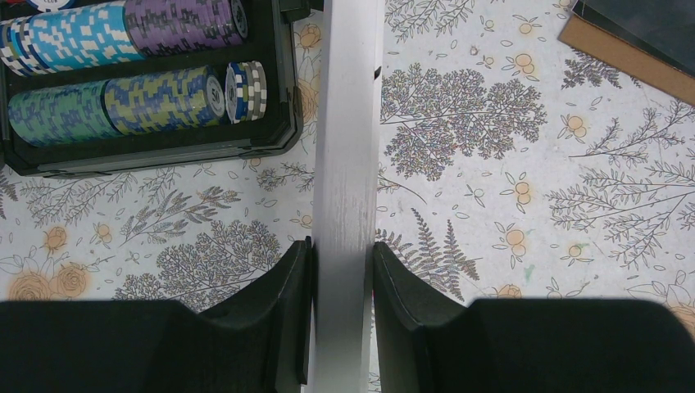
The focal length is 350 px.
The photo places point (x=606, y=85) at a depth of 0.254 m.
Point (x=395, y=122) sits 0.271 m from the camera.
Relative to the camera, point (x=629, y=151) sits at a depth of 0.251 m.
